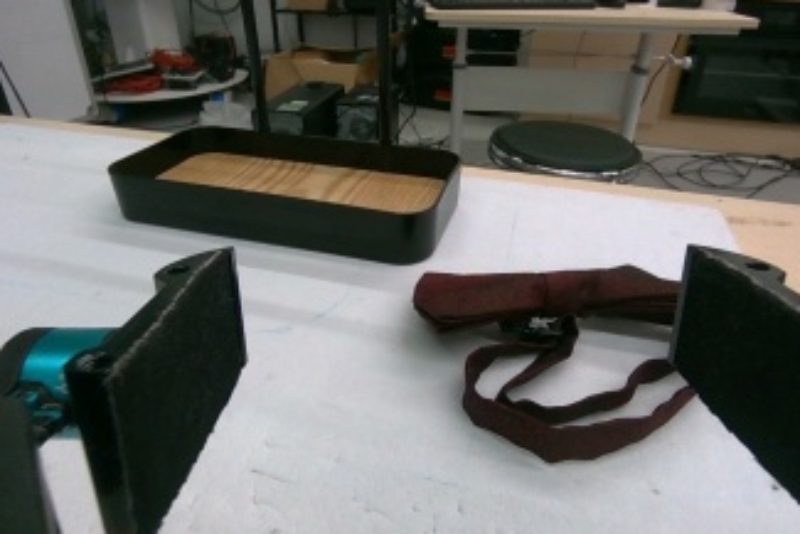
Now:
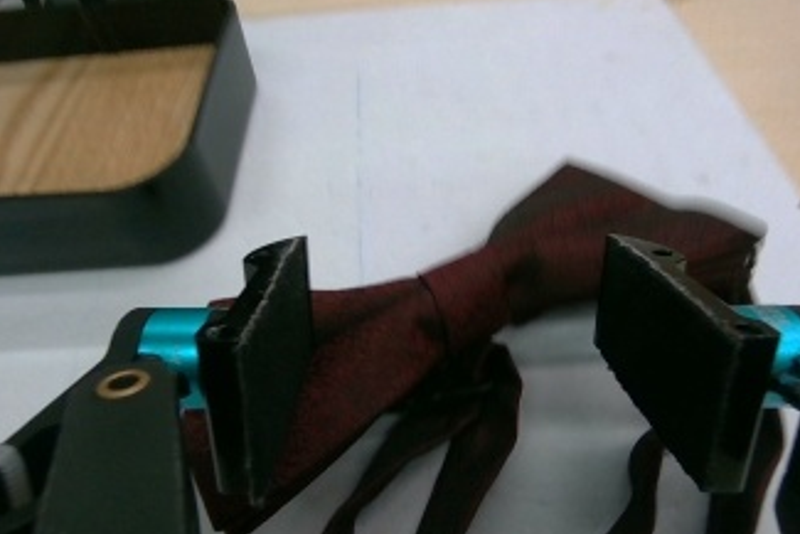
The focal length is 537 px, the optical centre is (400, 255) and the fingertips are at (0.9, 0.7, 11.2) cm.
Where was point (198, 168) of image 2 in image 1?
[431, 221]
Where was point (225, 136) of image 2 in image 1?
[444, 214]
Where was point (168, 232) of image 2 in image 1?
[407, 246]
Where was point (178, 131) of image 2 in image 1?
[423, 202]
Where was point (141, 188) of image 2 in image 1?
[406, 217]
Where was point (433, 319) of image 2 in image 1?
[543, 287]
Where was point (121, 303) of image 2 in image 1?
[374, 274]
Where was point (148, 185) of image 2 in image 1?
[410, 216]
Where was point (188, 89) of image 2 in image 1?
[423, 195]
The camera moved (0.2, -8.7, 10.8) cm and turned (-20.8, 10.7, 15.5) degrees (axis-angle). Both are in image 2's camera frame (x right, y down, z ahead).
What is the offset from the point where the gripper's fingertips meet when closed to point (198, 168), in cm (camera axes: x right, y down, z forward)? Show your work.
Same point in image 1: (431, 221)
Lens distortion: small
Without the rotation = (431, 221) rotated by (20.8, -10.7, -15.5) degrees = (289, 18)
Disparity in y = 18 - 168 = -150 px
Pixels from centre = 18 - 255 = -237 px
Depth = (focal length · move down - pixels from centre · move ahead) / disparity = (537 · (-8.7) - (-237) · 10.8) / (-150) = (-4671.9 - (-2559.6)) / (-150) = -2112.3 / (-150) = 14.1 cm
Right of the camera = (x - centre x) · depth / focal length = (198 - 400) · 14.1 / 537 = -5.3 cm
Down from the camera = (y - centre y) · depth / focal length = (168 - 255) · 14.1 / 537 = -2.3 cm
From the fingertips = (right, down, depth) - fingertips = (-5.3, -2.3, 14.1) - (0.9, 0.7, 11.2) = (-6.2, -3.0, 2.9) cm
Between the fingers? no
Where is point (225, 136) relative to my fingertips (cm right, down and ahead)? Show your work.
Same point in image 1: (444, 214)
Lens distortion: small
Without the rotation = (444, 214) rotated by (20.8, -10.7, -15.5) degrees = (300, 7)
Disparity in y = 7 - 136 = -129 px
Pixels from centre = 7 - 255 = -248 px
Depth = (focal length · move down - pixels from centre · move ahead) / disparity = (537 · (-8.7) - (-248) · 10.8) / (-129) = (-4671.9 - (-2678.4)) / (-129) = -1993.5 / (-129) = 15.5 cm
Right of the camera = (x - centre x) · depth / focal length = (225 - 400) · 15.5 / 537 = -5.1 cm
Down from the camera = (y - centre y) · depth / focal length = (136 - 255) · 15.5 / 537 = -3.4 cm
From the fingertips = (right, down, depth) - fingertips = (-5.1, -3.4, 15.5) - (0.9, 0.7, 11.2) = (-6.0, -4.1, 4.3) cm
Between the fingers? no
